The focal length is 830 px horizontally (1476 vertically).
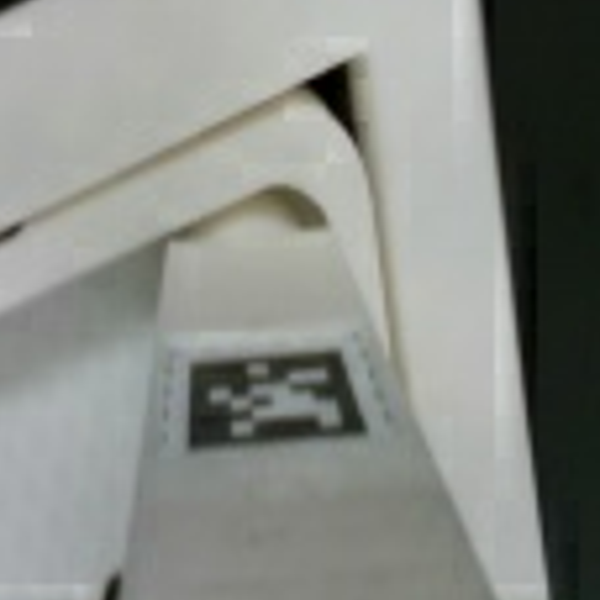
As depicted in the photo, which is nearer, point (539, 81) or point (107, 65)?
point (107, 65)

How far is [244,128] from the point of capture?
14.9 centimetres

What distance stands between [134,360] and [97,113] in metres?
0.042

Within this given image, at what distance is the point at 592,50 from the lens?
183 millimetres

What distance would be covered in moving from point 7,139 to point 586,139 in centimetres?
12.2

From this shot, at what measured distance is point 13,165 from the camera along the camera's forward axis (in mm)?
146

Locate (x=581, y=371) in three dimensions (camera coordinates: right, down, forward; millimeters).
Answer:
(63, 9, 193)

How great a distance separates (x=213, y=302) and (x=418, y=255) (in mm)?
53

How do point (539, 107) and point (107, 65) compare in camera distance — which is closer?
point (107, 65)

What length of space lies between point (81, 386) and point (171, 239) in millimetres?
35

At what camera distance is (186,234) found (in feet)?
0.517

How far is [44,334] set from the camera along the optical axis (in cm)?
17.7

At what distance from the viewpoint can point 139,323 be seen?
17.9 centimetres

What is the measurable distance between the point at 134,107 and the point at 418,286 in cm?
5.6

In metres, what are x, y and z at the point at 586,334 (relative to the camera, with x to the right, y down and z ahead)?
(0.064, 0.004, 0.192)

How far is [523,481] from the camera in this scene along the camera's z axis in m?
0.164

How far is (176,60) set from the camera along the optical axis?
14.7 centimetres

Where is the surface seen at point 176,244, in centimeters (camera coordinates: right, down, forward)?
(-2.3, -0.6, 15.6)

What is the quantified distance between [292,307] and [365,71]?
0.148 ft

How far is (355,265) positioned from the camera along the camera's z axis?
15.5 centimetres

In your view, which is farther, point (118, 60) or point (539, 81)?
point (539, 81)
